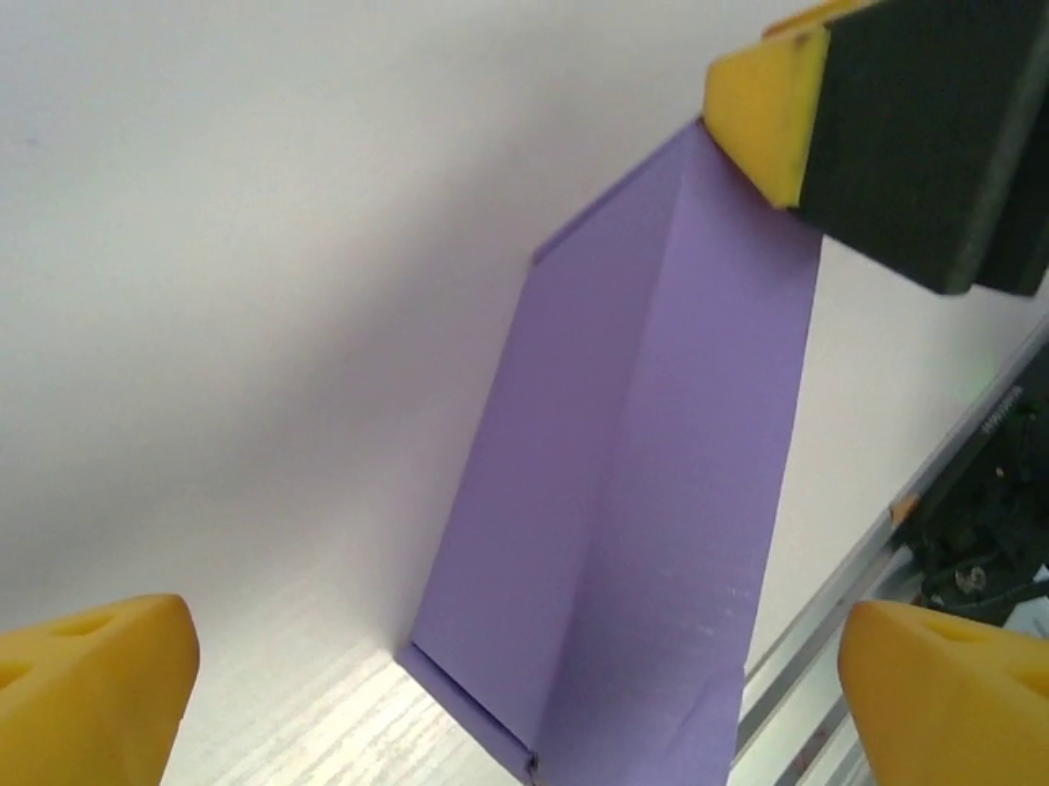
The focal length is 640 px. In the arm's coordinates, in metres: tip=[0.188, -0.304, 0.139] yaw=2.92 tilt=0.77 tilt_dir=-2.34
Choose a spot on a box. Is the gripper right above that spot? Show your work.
Box: at (640, 492)
Where the gripper would land: (359, 566)
Gap right in the image ≈ 0.033 m
Gap up in the image ≈ 0.021 m
Image right, in the arm's axes = (cos(yaw), sin(yaw)) = (cos(2.92), sin(2.92)) = (-0.976, 0.220)
Image up, in the arm's axes = (-sin(yaw), cos(yaw)) = (-0.220, -0.976)
Move = gap right * image right + gap up * image up = 0.033 * (-0.976, 0.220) + 0.021 * (-0.220, -0.976) = (-0.037, -0.013) m
New position = tip + move = (0.188, -0.304) + (-0.037, -0.013) = (0.151, -0.317) m
Length of the move = sqrt((-0.037)^2 + (-0.013)^2) = 0.039 m
Lined up (within 0.02 m)? 0.039 >= 0.02, so no
